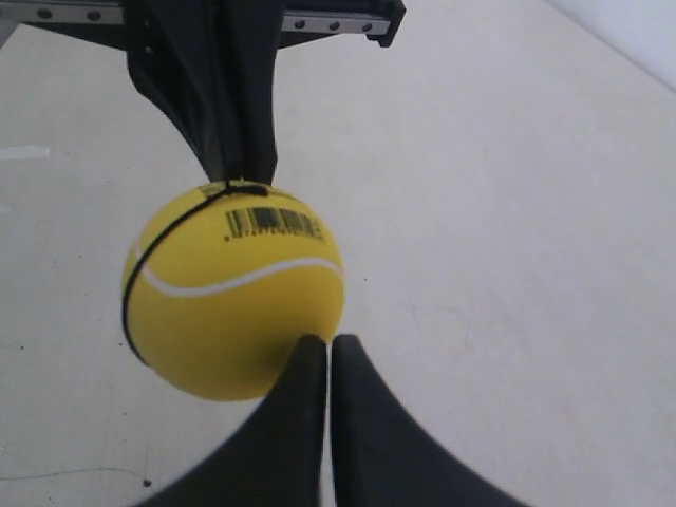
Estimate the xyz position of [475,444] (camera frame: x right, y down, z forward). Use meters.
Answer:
(0.065, 0.100, 0.245)

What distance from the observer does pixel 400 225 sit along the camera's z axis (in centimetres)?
36.4

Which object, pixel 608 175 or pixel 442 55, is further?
pixel 442 55

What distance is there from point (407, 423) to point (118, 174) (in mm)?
375

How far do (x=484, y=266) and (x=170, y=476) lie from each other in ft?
0.705

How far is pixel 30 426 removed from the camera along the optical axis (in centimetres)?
24.8

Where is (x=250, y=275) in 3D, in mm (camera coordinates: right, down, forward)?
(-18, 9, 109)

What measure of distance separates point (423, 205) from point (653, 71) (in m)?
0.384

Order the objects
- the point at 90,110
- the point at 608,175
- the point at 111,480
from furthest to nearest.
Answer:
the point at 90,110 > the point at 608,175 > the point at 111,480

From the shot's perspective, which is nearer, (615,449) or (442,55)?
(615,449)

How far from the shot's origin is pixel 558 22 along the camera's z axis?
27.45 inches

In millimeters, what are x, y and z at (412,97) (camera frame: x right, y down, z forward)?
(75, -131, 516)

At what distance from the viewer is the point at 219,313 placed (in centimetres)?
10.9

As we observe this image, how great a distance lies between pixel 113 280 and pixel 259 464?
11.09 inches

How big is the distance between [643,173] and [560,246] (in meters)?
0.132

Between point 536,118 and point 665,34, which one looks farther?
point 665,34

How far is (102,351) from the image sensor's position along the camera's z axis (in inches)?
11.05

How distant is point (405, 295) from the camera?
314mm

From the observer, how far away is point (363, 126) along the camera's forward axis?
1.538ft

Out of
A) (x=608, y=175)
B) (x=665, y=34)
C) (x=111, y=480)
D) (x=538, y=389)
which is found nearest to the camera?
(x=111, y=480)

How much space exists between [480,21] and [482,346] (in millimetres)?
539

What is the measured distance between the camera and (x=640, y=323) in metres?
0.302

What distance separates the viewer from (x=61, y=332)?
29.0cm
